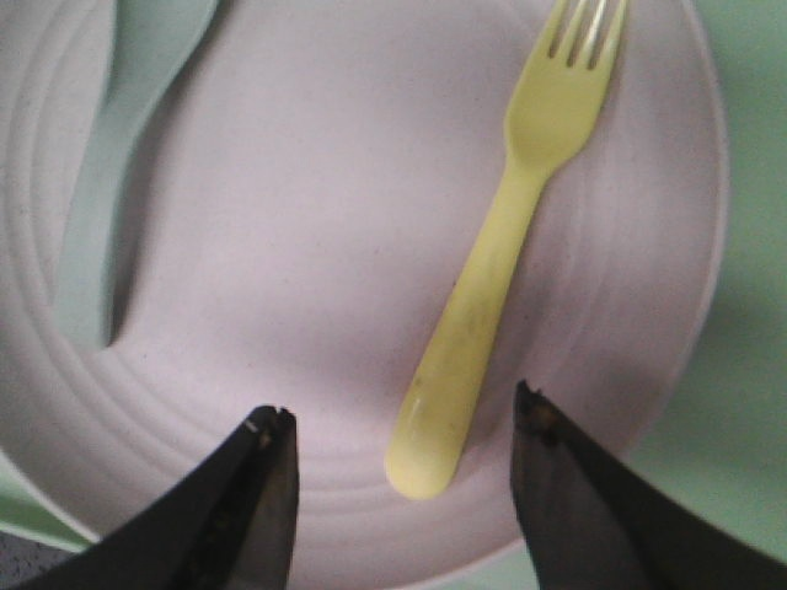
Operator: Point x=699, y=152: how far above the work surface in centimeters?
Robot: It's 2.1 centimetres up.
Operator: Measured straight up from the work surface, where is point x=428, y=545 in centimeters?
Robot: Its height is 1.6 centimetres.
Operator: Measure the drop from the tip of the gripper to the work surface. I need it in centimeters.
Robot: The tips are 7.7 centimetres up.
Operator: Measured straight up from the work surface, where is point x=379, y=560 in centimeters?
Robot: Its height is 1.7 centimetres.
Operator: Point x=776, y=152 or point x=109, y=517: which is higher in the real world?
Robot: Point x=109, y=517 is higher.
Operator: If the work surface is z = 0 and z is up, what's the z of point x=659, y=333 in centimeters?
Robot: It's 1.8 centimetres up.
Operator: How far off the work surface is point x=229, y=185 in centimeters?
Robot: Its height is 0.0 centimetres.
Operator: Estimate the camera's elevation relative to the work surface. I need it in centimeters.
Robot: The camera is at 19.1 centimetres.
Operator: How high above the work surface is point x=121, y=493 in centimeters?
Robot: Its height is 1.9 centimetres.
